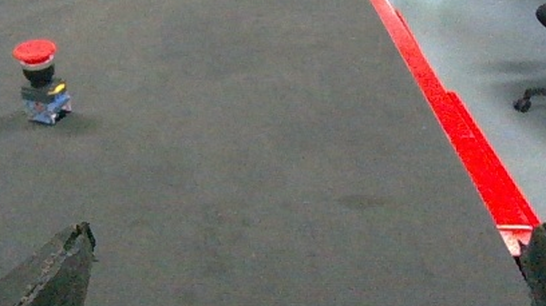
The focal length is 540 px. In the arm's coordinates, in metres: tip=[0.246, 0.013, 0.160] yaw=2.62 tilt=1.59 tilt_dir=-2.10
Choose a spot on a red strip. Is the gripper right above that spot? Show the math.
Red strip: at (510, 210)
Where the gripper would land: below the image
Offset right in the image: about 0.199 m
Offset up in the image: about 0.277 m
Image right, in the arm's axes = (cos(yaw), sin(yaw)) = (cos(2.62), sin(2.62)) = (-0.867, 0.498)
Image up, in the arm's axes = (-sin(yaw), cos(yaw)) = (-0.498, -0.867)
Move = offset right * image right + offset up * image up = 0.199 * (-0.867, 0.498) + 0.277 * (-0.498, -0.867) = (-0.310, -0.141) m
New position = tip + move = (0.246, 0.013) + (-0.310, -0.141) = (-0.064, -0.128) m
Distance to move = sqrt((-0.310)^2 + (-0.141)^2) = 0.341 m
Lined up (within 0.02 m)? 0.341 >= 0.02, so no
